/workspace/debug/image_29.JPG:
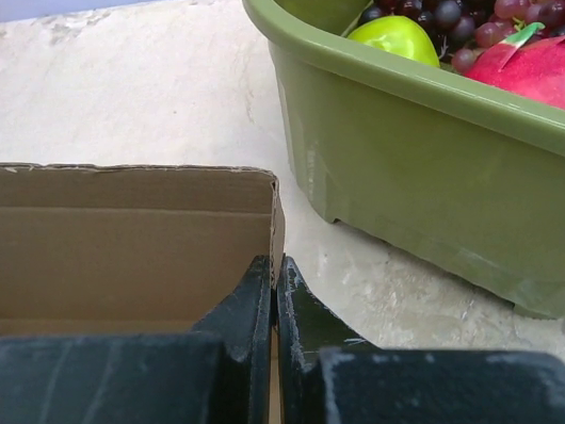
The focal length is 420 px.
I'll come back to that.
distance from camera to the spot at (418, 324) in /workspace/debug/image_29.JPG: 267 millimeters
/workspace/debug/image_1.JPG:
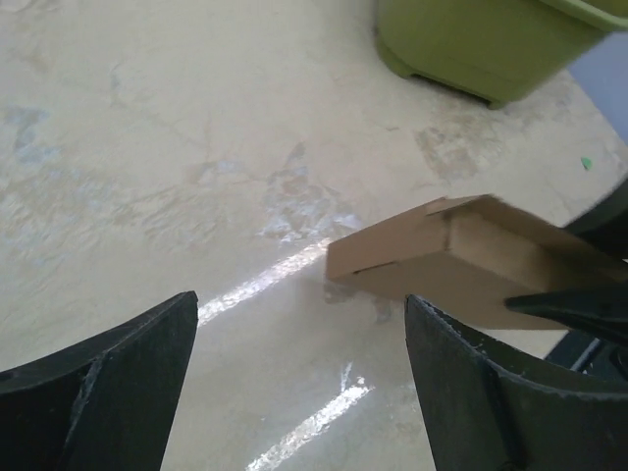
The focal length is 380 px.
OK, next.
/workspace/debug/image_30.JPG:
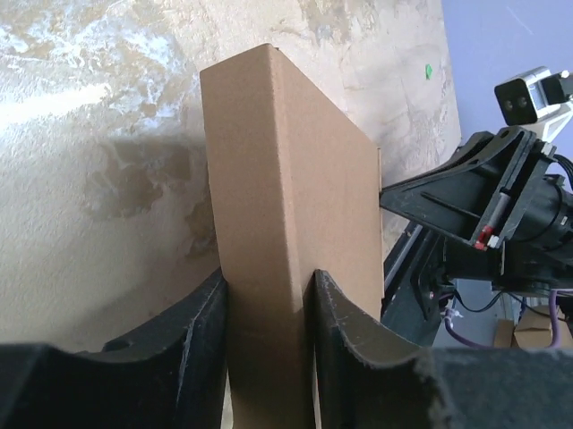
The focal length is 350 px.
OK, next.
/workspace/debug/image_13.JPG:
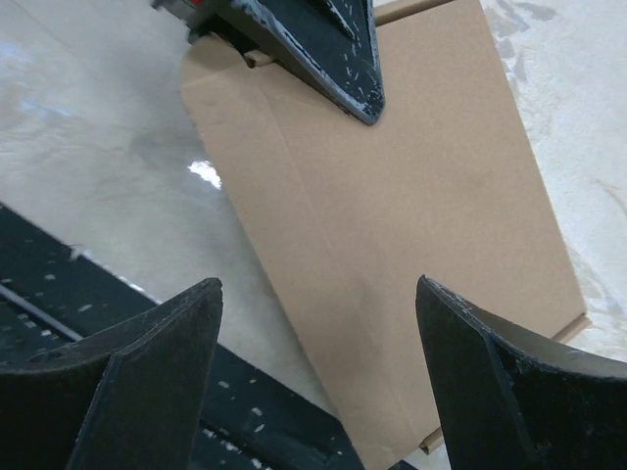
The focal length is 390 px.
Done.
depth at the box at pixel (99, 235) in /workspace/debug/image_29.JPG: 175 millimeters
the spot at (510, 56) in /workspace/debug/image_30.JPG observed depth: 555 millimeters
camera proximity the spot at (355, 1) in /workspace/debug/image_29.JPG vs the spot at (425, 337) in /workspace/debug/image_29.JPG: the spot at (425, 337) in /workspace/debug/image_29.JPG
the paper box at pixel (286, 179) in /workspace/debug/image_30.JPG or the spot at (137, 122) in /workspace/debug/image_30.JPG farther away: the spot at (137, 122) in /workspace/debug/image_30.JPG
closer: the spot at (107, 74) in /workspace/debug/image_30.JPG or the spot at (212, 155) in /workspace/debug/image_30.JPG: the spot at (212, 155) in /workspace/debug/image_30.JPG
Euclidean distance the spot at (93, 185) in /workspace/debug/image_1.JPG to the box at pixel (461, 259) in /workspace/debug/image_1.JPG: 301 millimeters
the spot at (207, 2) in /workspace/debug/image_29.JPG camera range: 475 millimeters
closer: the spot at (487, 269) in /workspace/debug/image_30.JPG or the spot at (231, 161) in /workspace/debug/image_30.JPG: the spot at (231, 161) in /workspace/debug/image_30.JPG
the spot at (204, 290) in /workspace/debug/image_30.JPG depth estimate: 112 millimeters
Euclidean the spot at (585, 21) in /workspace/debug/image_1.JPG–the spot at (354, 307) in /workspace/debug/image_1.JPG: 368 millimeters
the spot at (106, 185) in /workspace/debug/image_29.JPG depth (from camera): 152 millimeters
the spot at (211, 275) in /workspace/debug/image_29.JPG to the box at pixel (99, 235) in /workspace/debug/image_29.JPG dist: 53 millimeters
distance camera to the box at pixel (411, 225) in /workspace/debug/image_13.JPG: 189 millimeters
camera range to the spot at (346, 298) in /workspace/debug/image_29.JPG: 279 millimeters
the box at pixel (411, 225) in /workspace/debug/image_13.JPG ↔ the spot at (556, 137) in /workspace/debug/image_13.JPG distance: 170 millimeters
